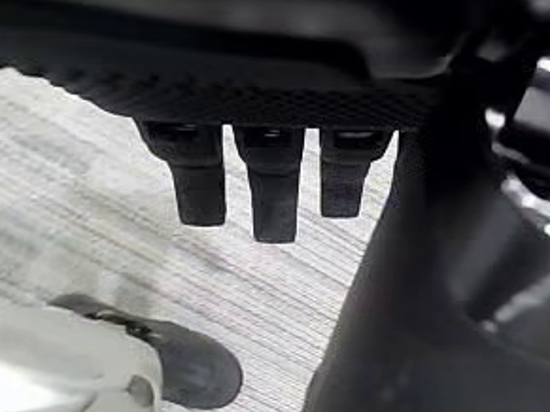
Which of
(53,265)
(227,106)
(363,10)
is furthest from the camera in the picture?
(53,265)

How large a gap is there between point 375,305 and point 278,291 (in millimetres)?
550

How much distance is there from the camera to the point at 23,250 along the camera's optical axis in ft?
1.837

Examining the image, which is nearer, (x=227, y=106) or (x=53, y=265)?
(x=227, y=106)

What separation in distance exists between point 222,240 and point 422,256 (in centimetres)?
54.8

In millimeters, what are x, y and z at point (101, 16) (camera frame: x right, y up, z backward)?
(-17, 19, -61)

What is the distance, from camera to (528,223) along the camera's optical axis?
0.055 meters

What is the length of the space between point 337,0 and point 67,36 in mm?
30

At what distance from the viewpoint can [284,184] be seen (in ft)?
0.649

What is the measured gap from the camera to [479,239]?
59 millimetres

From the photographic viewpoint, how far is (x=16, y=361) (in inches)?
9.11

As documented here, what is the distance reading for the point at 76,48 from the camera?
0.220 feet

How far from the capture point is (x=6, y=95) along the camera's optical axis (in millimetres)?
569

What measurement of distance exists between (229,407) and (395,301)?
56.4 centimetres

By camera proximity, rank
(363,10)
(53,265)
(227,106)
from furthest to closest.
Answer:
(53,265) > (227,106) > (363,10)

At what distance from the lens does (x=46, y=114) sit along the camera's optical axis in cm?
57.6

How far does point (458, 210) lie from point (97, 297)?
0.552 m

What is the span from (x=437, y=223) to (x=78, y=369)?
0.715 feet

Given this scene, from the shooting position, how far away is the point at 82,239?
1.882 ft

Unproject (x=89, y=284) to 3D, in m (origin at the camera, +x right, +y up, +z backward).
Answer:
(-0.176, -0.076, -0.572)

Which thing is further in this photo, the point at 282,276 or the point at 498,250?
the point at 282,276

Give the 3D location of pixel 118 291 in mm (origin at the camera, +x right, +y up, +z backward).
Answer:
(-152, -85, -578)

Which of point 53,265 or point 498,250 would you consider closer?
point 498,250
